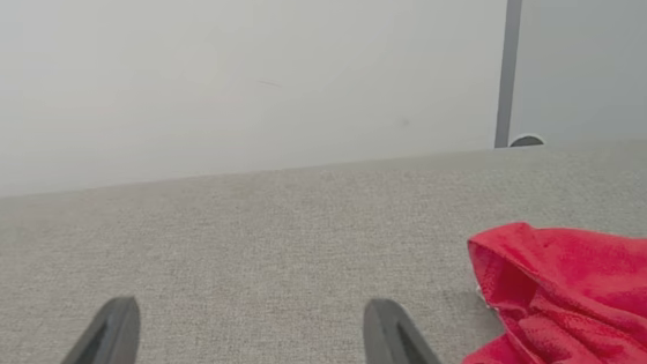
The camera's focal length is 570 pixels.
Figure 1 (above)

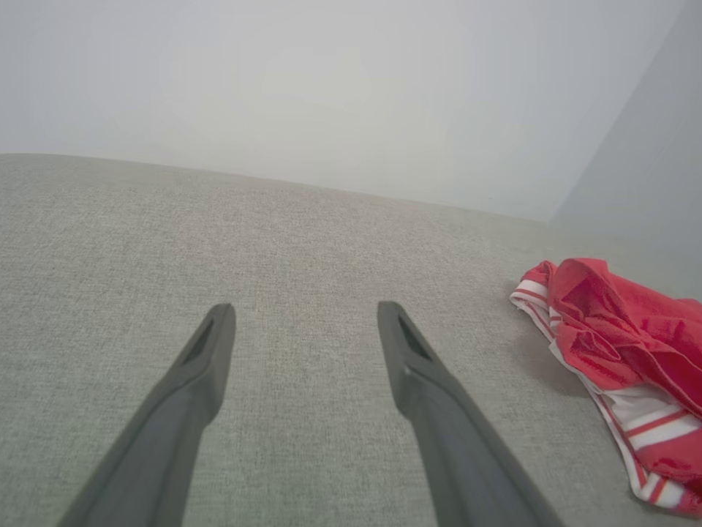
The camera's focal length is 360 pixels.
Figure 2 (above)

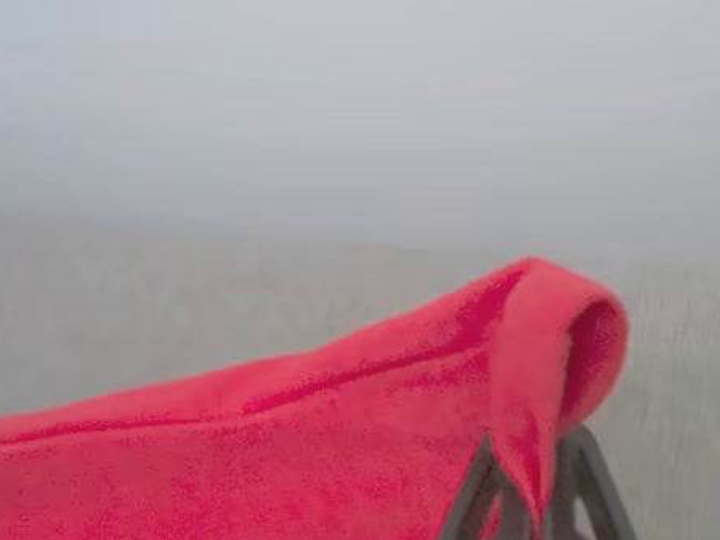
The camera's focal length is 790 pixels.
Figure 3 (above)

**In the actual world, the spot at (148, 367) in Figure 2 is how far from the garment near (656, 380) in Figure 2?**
~29.2 cm

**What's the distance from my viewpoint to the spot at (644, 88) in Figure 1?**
Roughly 73.6 cm from the viewpoint.

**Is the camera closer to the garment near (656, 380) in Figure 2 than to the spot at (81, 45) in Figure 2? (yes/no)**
yes

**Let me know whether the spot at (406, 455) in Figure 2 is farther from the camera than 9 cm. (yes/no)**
yes

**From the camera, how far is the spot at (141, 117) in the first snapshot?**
66.1 cm, roughly.

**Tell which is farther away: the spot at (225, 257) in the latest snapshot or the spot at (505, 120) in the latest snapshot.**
The spot at (505, 120) in the latest snapshot.

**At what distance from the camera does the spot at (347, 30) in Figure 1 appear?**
63.2 cm or so.

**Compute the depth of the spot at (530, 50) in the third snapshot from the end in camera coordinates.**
I'd say 70.8 cm.

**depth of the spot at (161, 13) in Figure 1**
61.0 cm, roughly.

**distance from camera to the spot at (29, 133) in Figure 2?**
The spot at (29, 133) in Figure 2 sits about 49.3 cm away.

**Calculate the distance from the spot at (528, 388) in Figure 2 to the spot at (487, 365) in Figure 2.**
They're about 2.7 cm apart.

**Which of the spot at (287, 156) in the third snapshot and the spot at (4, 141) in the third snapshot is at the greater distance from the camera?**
The spot at (4, 141) in the third snapshot is deeper.

